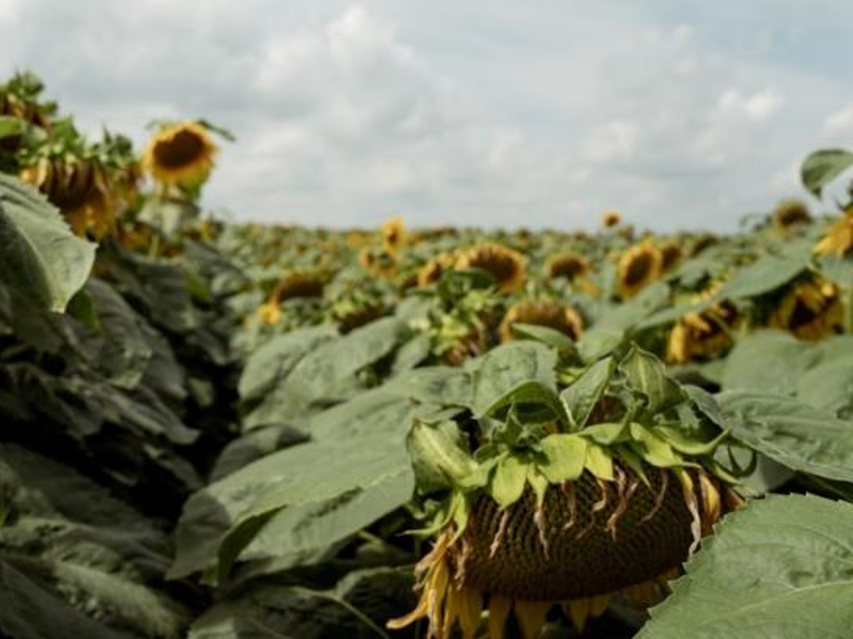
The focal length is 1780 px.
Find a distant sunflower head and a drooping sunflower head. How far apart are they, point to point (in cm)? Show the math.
Distant sunflower head: pixel (75, 193), depth: about 333.7 cm
Drooping sunflower head: pixel (542, 318), depth: about 360.9 cm
Gap in the image plane: about 95.4 cm
Depth gap = 360.9 - 333.7 = 27.2 cm
Straight-line distance = sqrt(gap in the image plane^2 + depth gap^2) = sqrt(95.4^2 + 27.2^2) = 99.2 cm
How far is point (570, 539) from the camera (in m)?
2.018
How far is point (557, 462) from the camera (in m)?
2.010
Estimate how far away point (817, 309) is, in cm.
369.4
